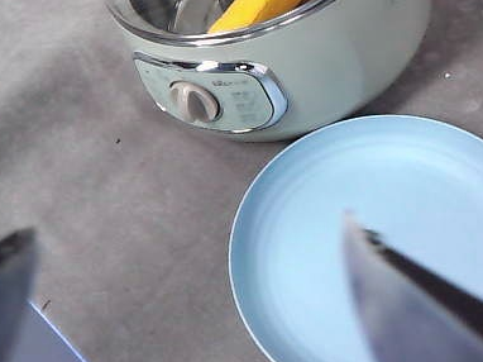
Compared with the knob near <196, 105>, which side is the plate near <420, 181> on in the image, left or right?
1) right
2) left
1
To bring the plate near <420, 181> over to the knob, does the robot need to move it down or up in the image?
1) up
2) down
1
